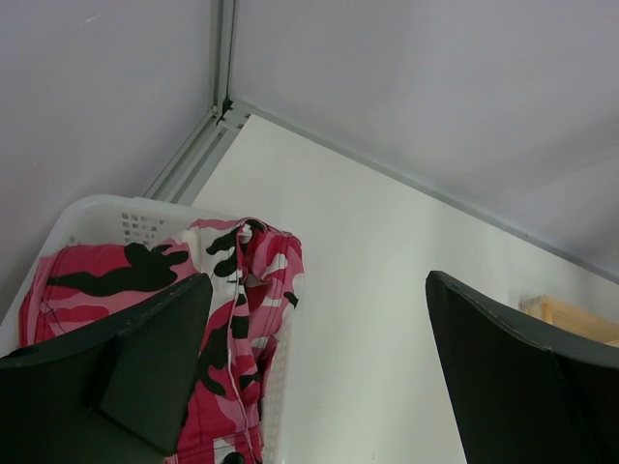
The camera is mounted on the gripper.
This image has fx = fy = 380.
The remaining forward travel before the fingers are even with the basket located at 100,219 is 19 cm.
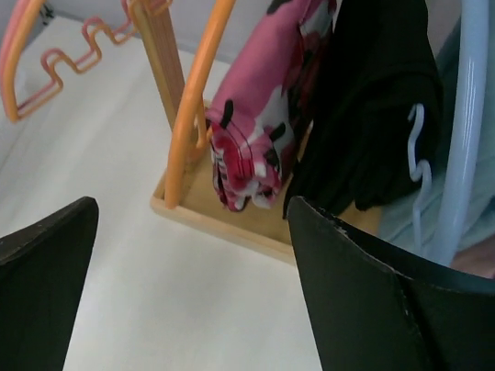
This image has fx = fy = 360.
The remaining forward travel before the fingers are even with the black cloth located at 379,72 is 14 cm.
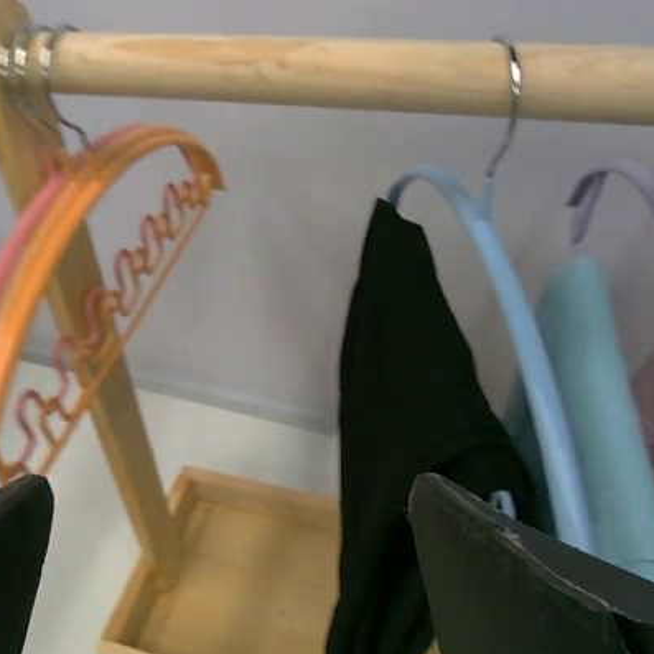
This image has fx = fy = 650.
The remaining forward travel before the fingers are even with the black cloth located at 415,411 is 15 cm.
